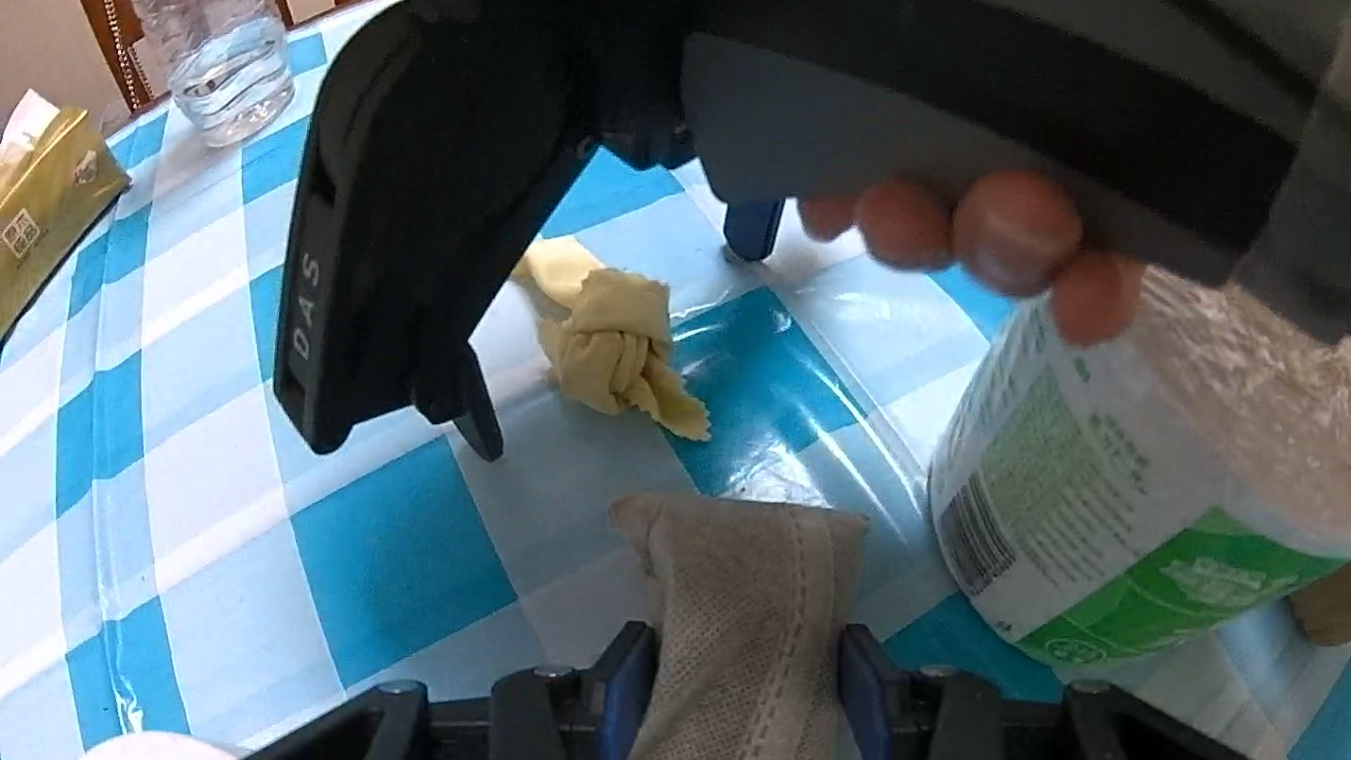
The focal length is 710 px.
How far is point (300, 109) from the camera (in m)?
0.275
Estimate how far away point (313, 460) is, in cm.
18.9
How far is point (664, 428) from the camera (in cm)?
20.3
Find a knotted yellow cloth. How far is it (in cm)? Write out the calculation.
Position in the image: (611, 347)
Edges: (552, 366), (669, 323)
Apparent span = sqrt((669 - 552)^2 + (366 - 323)^2) = 125 px
Actual span ≈ 3.5 cm
Depth = focal length * actual span / apparent span = 710 * 3.5 / 125 = 19.9 cm
